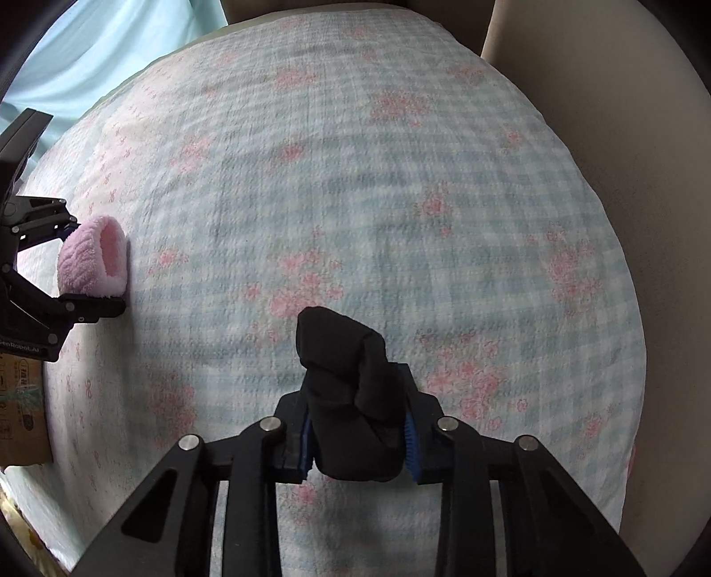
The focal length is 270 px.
<question>Tell me the width of the black scrunchie in the real world.</question>
<answer>Roughly 3.5 cm.</answer>
